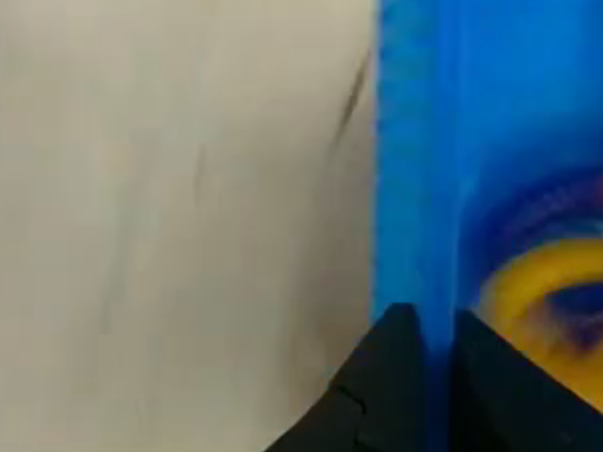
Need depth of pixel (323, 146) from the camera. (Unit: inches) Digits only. 8.4
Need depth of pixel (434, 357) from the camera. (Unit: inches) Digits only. 3.4
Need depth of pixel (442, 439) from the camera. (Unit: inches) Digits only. 3.4
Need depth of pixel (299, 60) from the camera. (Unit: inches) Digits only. 8.5
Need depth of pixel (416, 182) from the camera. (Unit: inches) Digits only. 4.1
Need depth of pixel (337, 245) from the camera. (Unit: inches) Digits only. 8.3
